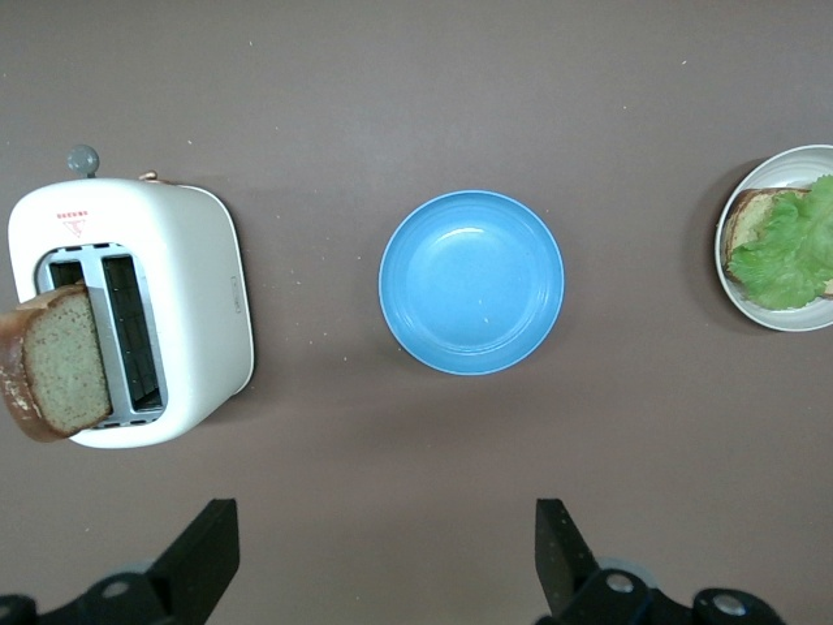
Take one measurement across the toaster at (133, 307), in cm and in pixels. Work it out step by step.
Actual span ≈ 21.7 cm
Edge pixels: (112, 179), (156, 443)
Span in the image = sqrt((156 - 112)^2 + (443 - 179)^2) = 268 px
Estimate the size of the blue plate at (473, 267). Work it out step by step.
Actual span ≈ 19.8 cm
Edge pixels: (471, 190), (471, 374)
Span in the image = 374 - 190 = 184 px
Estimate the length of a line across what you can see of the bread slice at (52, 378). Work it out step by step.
Actual span ≈ 10.3 cm
Edge pixels: (35, 297), (64, 436)
Span in the image = sqrt((64 - 35)^2 + (436 - 297)^2) = 142 px
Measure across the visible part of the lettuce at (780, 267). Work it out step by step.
Actual span ≈ 12.2 cm
Edge pixels: (780, 195), (780, 309)
Span in the image = 309 - 195 = 114 px
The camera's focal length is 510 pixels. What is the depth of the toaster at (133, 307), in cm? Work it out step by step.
Depth = focal length * actual span / span in the image = 510 * 21.7 / 268 = 41.3 cm
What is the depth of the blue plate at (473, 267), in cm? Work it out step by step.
Depth = focal length * actual span / span in the image = 510 * 19.8 / 184 = 54.9 cm
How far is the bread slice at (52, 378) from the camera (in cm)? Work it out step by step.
Depth = focal length * actual span / span in the image = 510 * 10.3 / 142 = 37.0 cm
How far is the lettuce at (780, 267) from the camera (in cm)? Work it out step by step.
Depth = focal length * actual span / span in the image = 510 * 12.2 / 114 = 54.6 cm
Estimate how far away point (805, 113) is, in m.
0.539
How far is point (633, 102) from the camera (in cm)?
53.3
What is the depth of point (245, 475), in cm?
59.8
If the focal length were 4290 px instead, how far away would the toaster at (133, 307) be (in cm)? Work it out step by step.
Depth = focal length * actual span / span in the image = 4290 * 21.7 / 268 = 347.4 cm
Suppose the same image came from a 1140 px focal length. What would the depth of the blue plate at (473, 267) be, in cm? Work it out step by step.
Depth = focal length * actual span / span in the image = 1140 * 19.8 / 184 = 122.7 cm
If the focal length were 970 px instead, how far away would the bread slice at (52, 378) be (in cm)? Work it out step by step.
Depth = focal length * actual span / span in the image = 970 * 10.3 / 142 = 70.4 cm
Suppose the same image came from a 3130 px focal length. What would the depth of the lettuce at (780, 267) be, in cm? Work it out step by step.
Depth = focal length * actual span / span in the image = 3130 * 12.2 / 114 = 335.0 cm
